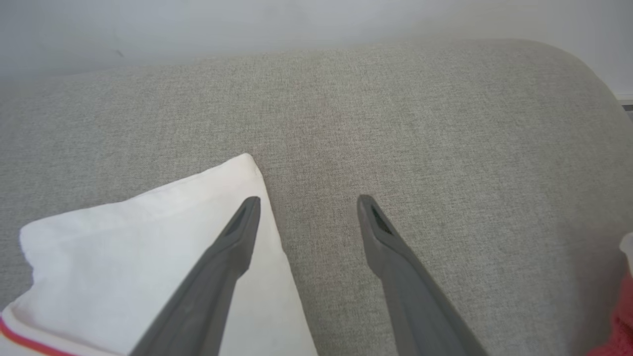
So how far away from us is pixel <335, 66> in this picture? Use cm. A rough figure will do.
=> 19
Is the grey cushion at <444, 124> in excess of 20 centimeters from the lens?
=> no
